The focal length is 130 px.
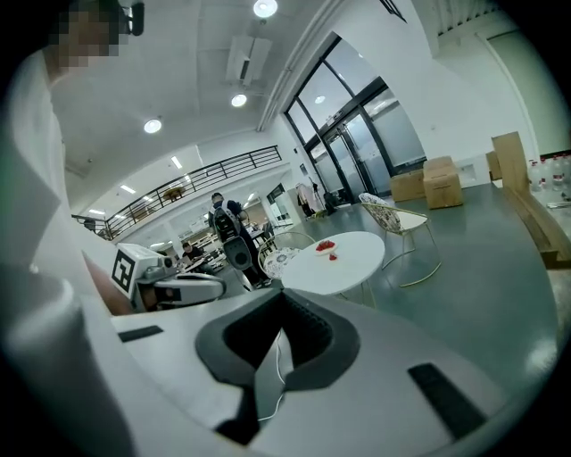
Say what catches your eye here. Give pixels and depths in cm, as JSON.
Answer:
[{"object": "strawberry", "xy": [334, 257], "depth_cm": 55.7}]

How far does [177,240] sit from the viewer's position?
3902 millimetres

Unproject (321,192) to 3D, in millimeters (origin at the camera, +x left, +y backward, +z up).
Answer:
(-1399, -4834, 1252)

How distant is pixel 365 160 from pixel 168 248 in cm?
723.2

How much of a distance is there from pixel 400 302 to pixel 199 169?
6170 mm

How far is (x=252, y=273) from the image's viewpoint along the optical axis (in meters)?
2.00

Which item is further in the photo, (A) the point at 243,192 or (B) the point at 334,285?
(A) the point at 243,192

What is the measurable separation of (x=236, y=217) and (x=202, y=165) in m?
4.48

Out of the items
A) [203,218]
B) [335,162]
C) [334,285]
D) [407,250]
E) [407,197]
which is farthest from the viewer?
[203,218]

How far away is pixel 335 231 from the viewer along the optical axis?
3066mm

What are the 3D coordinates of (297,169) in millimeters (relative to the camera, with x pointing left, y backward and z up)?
(-560, -5327, 2358)

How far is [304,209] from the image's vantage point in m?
5.42

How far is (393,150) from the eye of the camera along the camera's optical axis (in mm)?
2483

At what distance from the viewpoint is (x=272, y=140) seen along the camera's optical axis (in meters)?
5.63

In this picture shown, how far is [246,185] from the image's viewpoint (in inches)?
195.27

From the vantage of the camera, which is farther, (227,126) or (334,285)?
(227,126)

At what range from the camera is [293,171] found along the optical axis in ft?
18.43

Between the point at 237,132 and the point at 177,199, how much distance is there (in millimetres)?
3693
